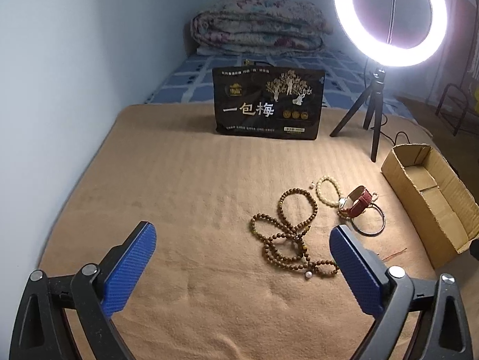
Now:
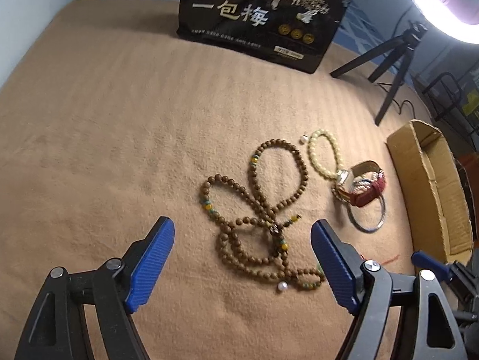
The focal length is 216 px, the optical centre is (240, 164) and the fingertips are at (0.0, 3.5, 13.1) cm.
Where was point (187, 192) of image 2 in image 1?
[241, 226]
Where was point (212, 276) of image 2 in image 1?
[261, 271]
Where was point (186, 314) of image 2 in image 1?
[245, 297]
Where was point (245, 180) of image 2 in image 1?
[276, 215]
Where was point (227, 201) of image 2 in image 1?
[266, 228]
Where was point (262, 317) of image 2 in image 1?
[297, 296]
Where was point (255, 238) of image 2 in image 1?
[286, 247]
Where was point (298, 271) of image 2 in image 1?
[317, 263]
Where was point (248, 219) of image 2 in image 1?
[279, 235]
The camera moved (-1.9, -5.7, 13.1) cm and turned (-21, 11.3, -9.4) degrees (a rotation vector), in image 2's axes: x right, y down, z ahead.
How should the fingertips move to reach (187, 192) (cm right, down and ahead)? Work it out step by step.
Match in image 1: (241, 226)
Lens distortion: small
Corrected for the turn = (241, 226) rotated by (21, -11.3, 9.4) degrees = (195, 142)
Shift in y = 142 − 192 = -50 px
Pixels from centre = 142 − 164 = -22 px
Depth = (focal length × move down − pixels from centre × move ahead) / shift = (216 × (-5.7) − (-22) × 13.1) / (-50) = (-1231.2 − (-288.2)) / (-50) = -943 / (-50) = 18.9 cm
Right of the camera = (x − centre x) × depth / focal length = (187 − 240) × 18.9 / 216 = -4.6 cm
Down from the camera = (y − centre y) × depth / focal length = (192 − 164) × 18.9 / 216 = 2.4 cm
From the fingertips = (right, down, depth) − fingertips = (-4.6, 2.4, 18.9) − (0.0, 3.5, 13.1) = (-4.6, -1.1, 5.8) cm
Would closing now pinch that exact spot? no
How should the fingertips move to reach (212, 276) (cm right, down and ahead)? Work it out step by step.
Match in image 1: (261, 271)
Lens distortion: large, but it has little effect on this depth
Corrected for the turn = (261, 271) rotated by (21, -11.3, 9.4) degrees = (208, 183)
Shift in y = 183 − 276 = -93 px
Pixels from centre = 183 − 164 = 19 px
Depth = (focal length × move down − pixels from centre × move ahead) / shift = (216 × (-5.7) − 19 × 13.1) / (-93) = (-1231.2 − 248.9) / (-93) = -1480.1 / (-93) = 15.9 cm
Right of the camera ≈ -2.3 cm
Down from the camera ≈ 9.2 cm
From the fingertips = (right, down, depth) − fingertips = (-2.3, 9.2, 15.9) − (0.0, 3.5, 13.1) = (-2.3, 5.7, 2.8) cm
Would closing now pinch that exact spot? no
